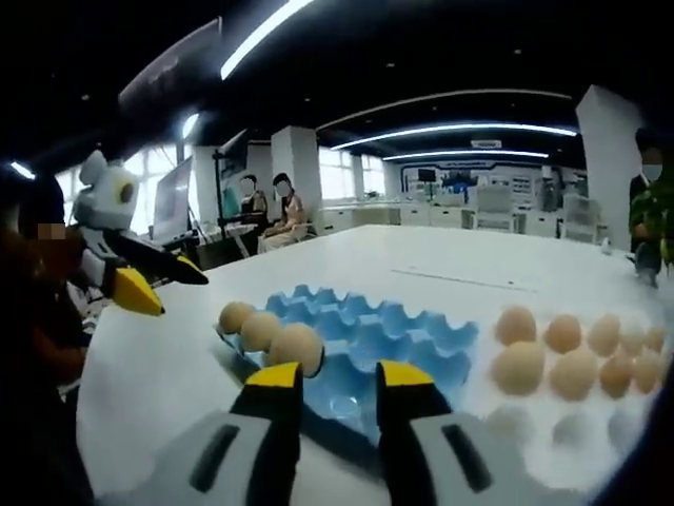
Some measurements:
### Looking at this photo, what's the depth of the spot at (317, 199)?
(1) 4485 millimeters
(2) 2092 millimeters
1

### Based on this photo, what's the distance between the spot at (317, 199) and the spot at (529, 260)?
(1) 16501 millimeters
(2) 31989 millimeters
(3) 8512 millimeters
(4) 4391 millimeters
4

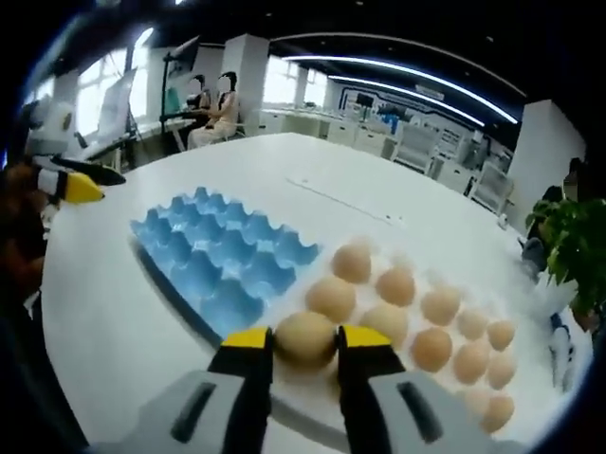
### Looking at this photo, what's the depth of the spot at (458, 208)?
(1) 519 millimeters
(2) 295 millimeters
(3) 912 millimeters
1

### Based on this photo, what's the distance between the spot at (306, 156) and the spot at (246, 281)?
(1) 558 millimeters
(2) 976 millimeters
1

